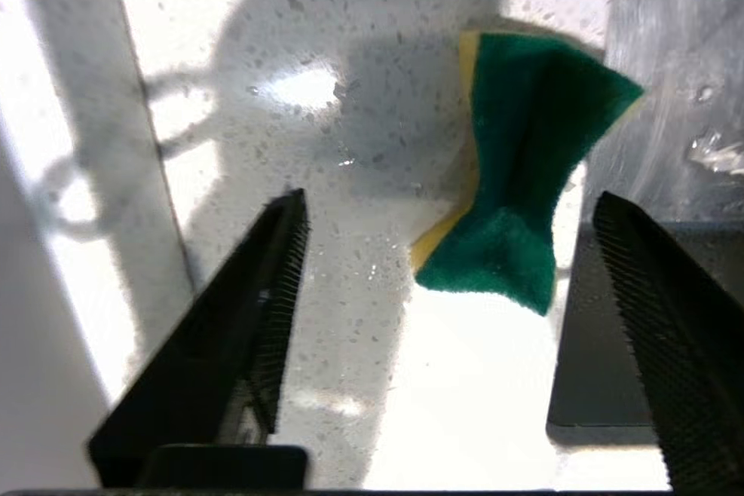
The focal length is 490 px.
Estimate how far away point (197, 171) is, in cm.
18.1
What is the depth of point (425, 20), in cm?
15.6
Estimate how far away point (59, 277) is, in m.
0.148
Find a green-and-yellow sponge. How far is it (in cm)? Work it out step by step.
Pixel: (524, 172)
Endpoints: (490, 292), (567, 42)
Span in pixels = √((567 − 490)² + (292 − 42)²) = 262 px
Physical span ≈ 9.3 cm
Distance = focal length × physical span / span in pixels = 490 × 9.3 / 262 = 17.4 cm
